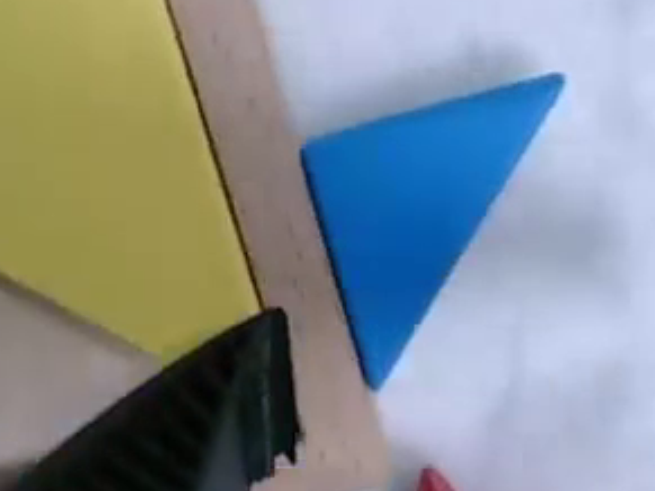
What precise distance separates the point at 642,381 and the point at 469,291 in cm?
2.7

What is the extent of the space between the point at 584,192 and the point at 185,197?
0.052 m

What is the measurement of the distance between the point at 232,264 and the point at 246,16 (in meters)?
0.031

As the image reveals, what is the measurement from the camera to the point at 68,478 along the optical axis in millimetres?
97

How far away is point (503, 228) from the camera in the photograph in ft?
0.444

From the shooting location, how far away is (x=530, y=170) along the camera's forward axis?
133mm

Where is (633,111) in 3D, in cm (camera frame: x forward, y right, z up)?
(12.9, 4.0, 1.7)

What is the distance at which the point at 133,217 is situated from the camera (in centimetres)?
13.0

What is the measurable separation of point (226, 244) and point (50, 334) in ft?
0.105

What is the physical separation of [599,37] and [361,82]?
3.1cm

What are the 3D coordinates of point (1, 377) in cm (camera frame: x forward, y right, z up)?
(14.7, -4.6, -1.9)

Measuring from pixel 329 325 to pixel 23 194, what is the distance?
42 millimetres

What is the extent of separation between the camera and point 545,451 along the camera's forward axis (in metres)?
0.144

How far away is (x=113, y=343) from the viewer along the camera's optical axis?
5.66 inches

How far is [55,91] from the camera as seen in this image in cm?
12.7

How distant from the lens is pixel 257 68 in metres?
0.127

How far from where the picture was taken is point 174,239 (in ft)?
0.426

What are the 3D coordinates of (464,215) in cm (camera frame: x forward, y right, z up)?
(12.9, 1.8, 0.4)
